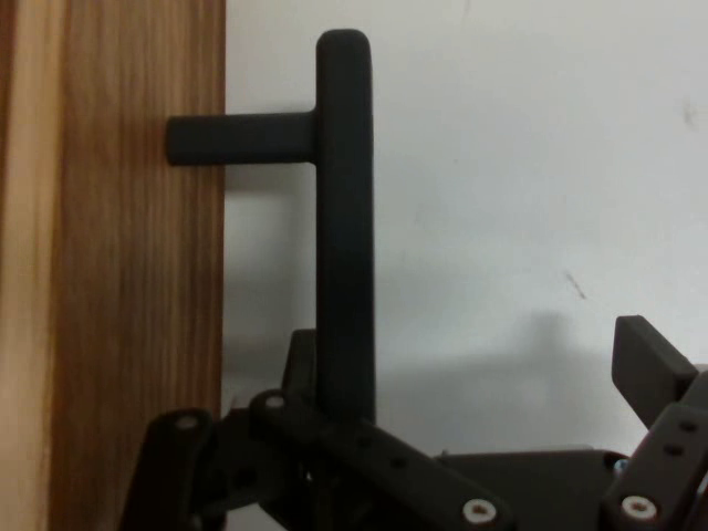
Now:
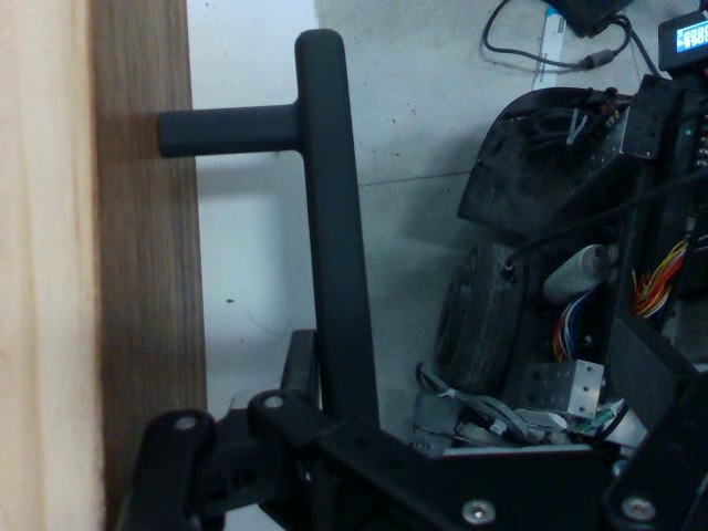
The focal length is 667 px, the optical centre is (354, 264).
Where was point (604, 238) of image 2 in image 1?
out of view
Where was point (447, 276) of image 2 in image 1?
out of view
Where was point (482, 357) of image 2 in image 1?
out of view
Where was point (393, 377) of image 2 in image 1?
out of view
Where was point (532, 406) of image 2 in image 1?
out of view
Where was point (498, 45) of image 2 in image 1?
out of view
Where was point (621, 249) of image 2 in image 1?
out of view
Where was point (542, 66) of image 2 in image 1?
out of view
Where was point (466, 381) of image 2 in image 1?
out of view
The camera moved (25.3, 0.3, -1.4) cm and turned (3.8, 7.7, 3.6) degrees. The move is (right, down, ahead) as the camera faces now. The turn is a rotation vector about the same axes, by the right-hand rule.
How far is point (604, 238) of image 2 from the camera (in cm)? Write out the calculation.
Match in image 1: out of view, so can't triangulate
Depth by eye ≈ 54.7 cm
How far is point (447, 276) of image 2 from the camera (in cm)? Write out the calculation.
Match in image 1: out of view, so can't triangulate
Depth by eye ≈ 69.6 cm
